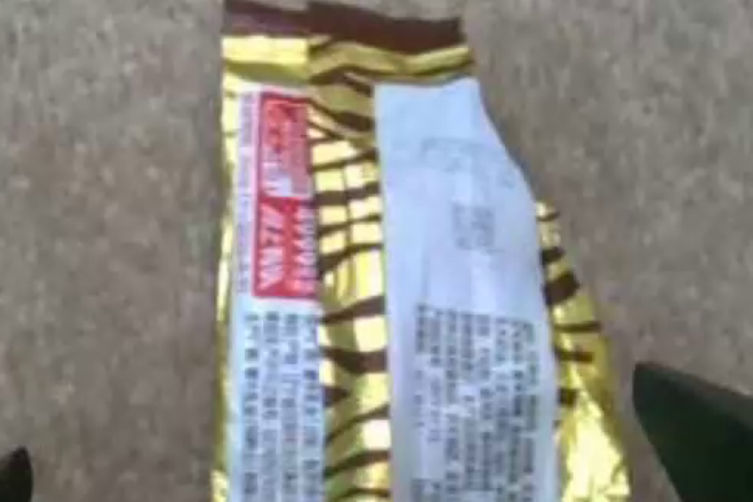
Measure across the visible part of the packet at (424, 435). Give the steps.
Real size ≈ 4.7 cm
Edge pixels: (323, 435), (610, 435)
Size in the image = 610 − 323 = 287 px
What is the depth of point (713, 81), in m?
0.14
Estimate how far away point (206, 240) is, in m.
0.14
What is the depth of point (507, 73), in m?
0.14
